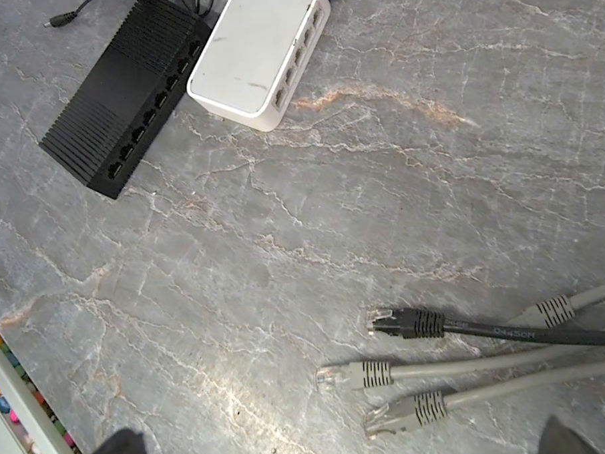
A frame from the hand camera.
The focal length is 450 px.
Prompt: I'm about to grab the black switch. How wide is it? Roughly is fine.
Response: About 7 cm.

Prompt: The black switch, length end to end? Roughly is fine.
Response: About 14 cm.

Prompt: Estimate how far the Ethernet plugs @ [402, 324] lies from the black switch @ [127, 89] in the physical scene. Roughly is fine.
Response: About 25 cm.

Prompt: Report the depth value at the Ethernet plugs. Roughly is fine.
Response: About 24 cm.

